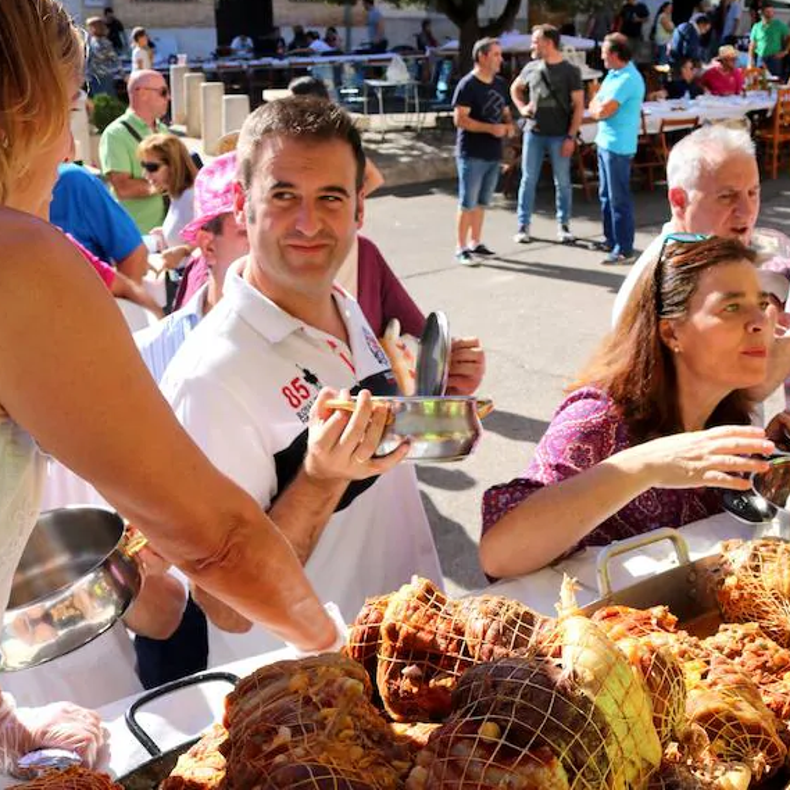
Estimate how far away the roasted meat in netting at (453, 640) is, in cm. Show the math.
Edges: (388, 716), (530, 608)
True size ≈ 25.8 cm
Apparent size = √((530 - 388)² + (716 - 608)²) = 178 px
Focal length ≈ 990 px
Distance = focal length × true size / apparent size = 990 × 25.8 / 178 = 143.5 cm
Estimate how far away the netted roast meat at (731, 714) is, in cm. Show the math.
Edges: (702, 674), (774, 774)
True size ≈ 17.9 cm
Apparent size = √((774 - 702)² + (774 - 674)²) = 123 px
Distance = focal length × true size / apparent size = 990 × 17.9 / 123 = 144.1 cm
